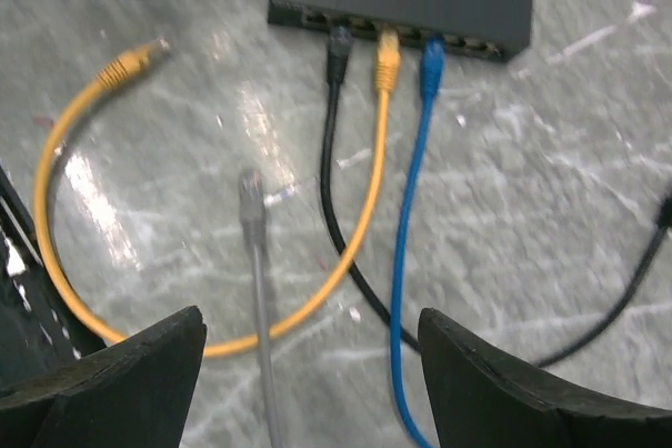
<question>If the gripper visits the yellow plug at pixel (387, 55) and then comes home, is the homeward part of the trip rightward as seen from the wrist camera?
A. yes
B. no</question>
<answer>B</answer>
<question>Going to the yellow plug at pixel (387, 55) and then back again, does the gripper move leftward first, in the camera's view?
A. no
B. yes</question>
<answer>A</answer>
